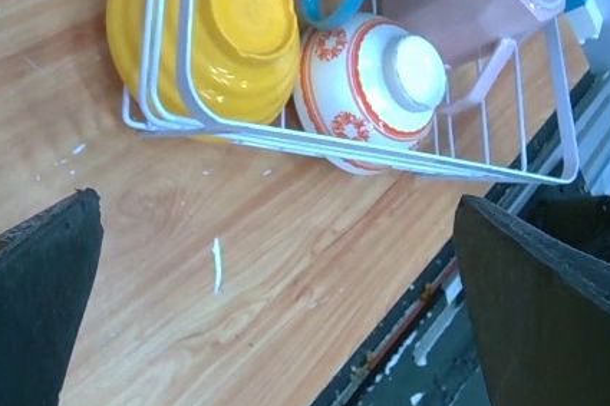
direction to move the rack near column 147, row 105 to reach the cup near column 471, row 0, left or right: right
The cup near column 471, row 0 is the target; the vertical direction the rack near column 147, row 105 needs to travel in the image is up.
